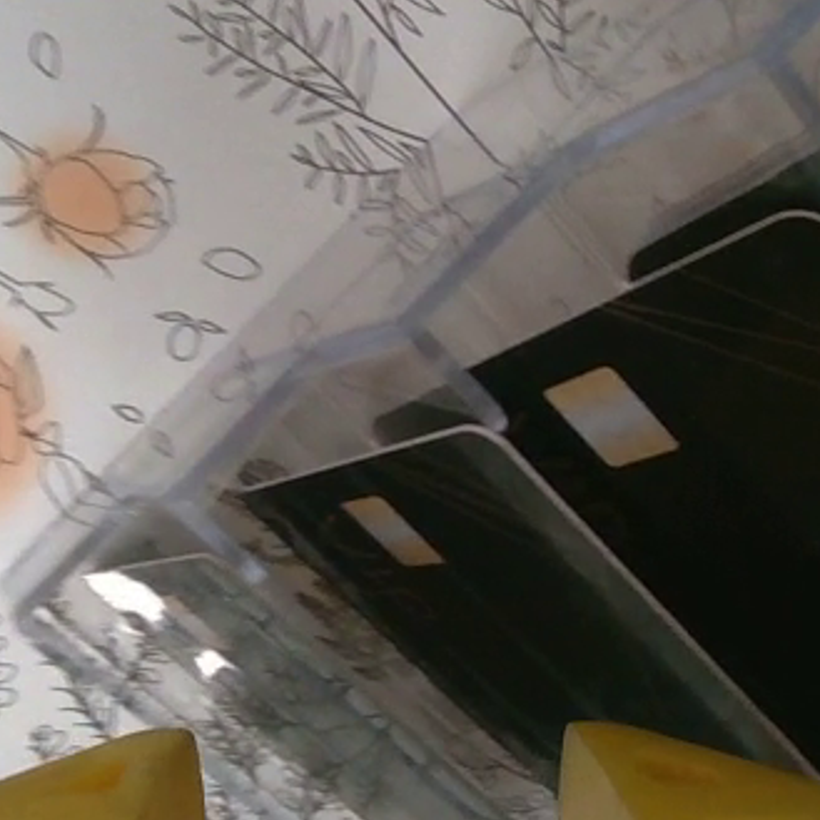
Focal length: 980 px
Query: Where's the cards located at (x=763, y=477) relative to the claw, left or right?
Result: Right, no doubt.
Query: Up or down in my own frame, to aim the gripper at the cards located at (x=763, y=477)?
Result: It's up in the gripper's frame.
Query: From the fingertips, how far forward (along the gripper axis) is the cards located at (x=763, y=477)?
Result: About 5 mm, forward only.
